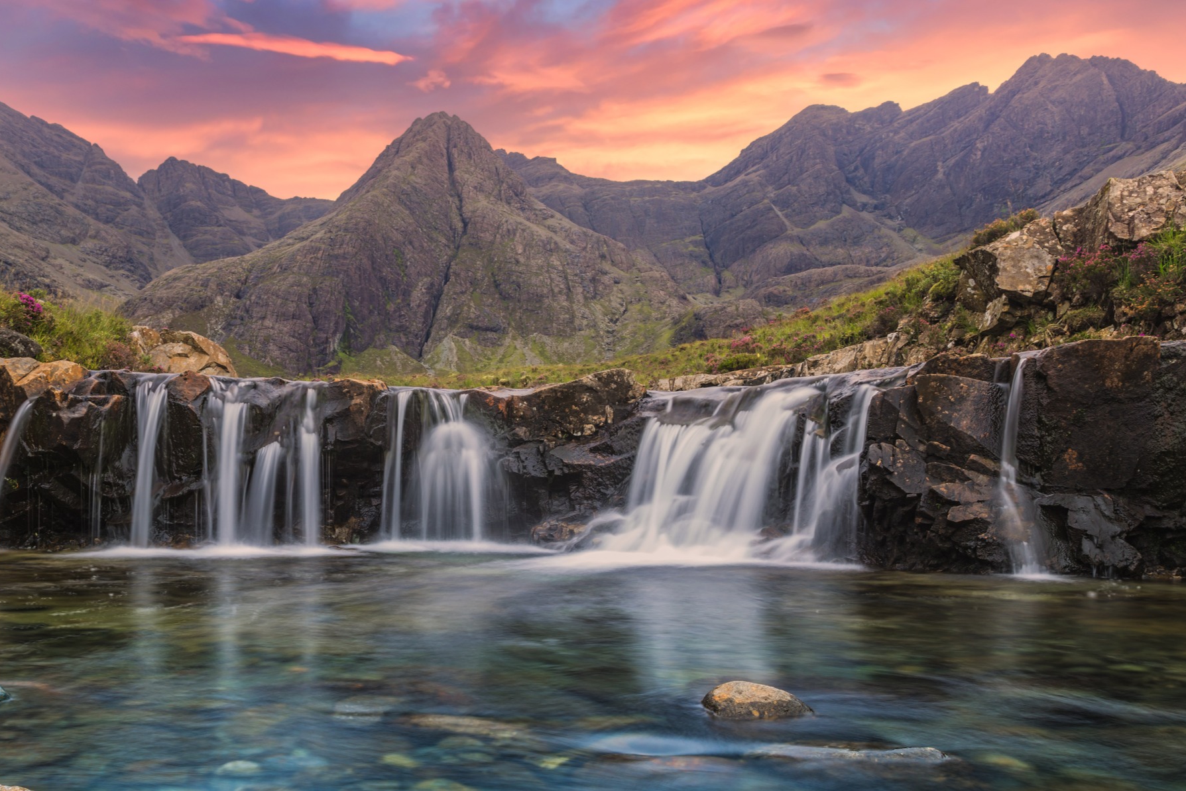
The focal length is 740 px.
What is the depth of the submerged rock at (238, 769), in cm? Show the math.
Edges: (215, 770), (261, 769)
Physical span ≈ 30.7 cm
Span in pixels = √((261 − 215)² + (770 − 769)²) = 46 px
Distance = focal length × physical span ÷ span in pixels = 740 × 30.7 ÷ 46 = 493.9 cm
